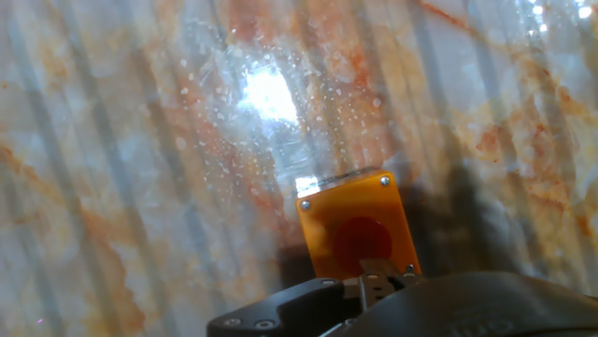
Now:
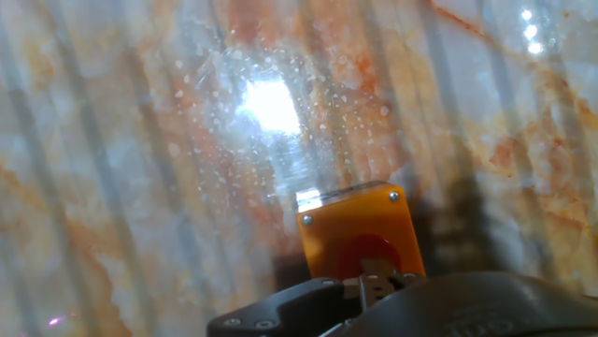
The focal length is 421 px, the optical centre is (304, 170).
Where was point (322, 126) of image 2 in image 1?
[319, 118]
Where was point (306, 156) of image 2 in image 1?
[304, 147]
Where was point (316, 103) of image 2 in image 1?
[312, 97]
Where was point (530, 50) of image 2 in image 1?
[513, 42]
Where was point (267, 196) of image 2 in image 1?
[268, 184]
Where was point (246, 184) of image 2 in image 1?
[248, 174]
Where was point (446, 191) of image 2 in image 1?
[435, 176]
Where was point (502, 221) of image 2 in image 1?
[489, 204]
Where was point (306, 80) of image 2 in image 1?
[303, 75]
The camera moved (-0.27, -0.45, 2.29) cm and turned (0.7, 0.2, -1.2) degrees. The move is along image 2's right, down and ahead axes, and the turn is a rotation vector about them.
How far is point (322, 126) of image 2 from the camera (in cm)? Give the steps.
Same point in image 1: (319, 118)
Lens distortion: small
Without the rotation = (319, 118) rotated by (-0.7, -0.2, 1.2) degrees = (319, 124)
Shift in x = 319 − 322 = -3 px, too small to triangulate
Estimated depth ≈ 33.0 cm
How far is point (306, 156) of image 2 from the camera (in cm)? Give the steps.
Same point in image 1: (304, 147)
Lens distortion: small
Without the rotation = (304, 147) rotated by (-0.7, -0.2, 1.2) degrees = (303, 152)
Shift in y = 152 − 156 = -4 px, too small to triangulate
Estimated depth ≈ 33.1 cm
